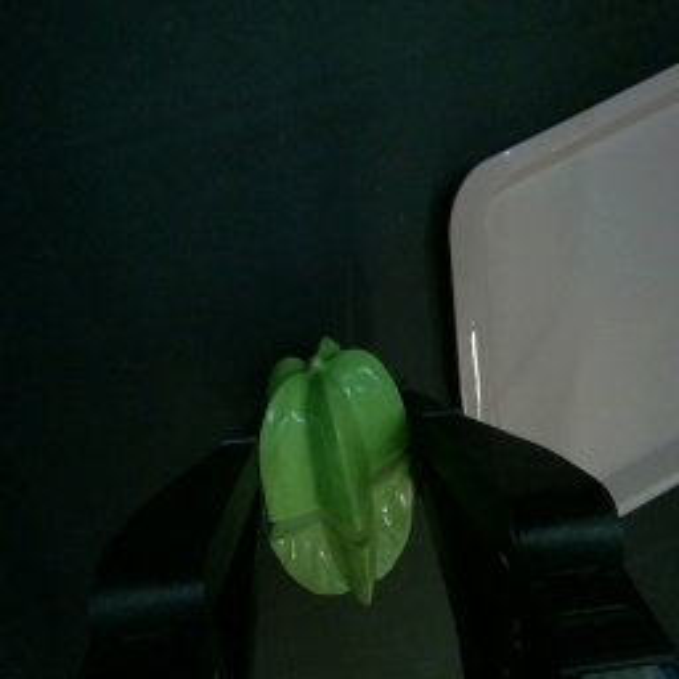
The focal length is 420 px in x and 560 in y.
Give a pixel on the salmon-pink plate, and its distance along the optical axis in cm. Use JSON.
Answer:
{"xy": [584, 293], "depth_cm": 18.1}

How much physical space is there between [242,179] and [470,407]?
11.6 cm

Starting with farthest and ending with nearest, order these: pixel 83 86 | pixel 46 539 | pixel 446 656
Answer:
1. pixel 446 656
2. pixel 46 539
3. pixel 83 86

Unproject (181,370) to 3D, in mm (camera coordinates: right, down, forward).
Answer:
(-61, 8, 158)

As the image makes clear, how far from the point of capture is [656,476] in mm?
211

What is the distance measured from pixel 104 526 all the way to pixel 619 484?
0.789 feet

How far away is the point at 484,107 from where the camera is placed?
155 millimetres

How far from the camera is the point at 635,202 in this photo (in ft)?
0.576

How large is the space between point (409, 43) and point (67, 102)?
0.375 ft

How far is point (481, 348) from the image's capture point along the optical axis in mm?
176

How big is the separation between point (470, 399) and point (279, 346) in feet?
0.274

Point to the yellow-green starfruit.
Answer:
(335, 489)

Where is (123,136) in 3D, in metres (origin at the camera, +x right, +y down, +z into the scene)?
(-0.072, -0.051, 0.136)

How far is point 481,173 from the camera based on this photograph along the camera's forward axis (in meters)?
0.158

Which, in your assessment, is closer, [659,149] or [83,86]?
[83,86]

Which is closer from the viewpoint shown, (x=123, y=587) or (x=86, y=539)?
(x=123, y=587)

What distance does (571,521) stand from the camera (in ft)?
0.237

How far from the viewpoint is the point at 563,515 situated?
0.073 meters

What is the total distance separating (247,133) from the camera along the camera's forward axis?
0.143 metres
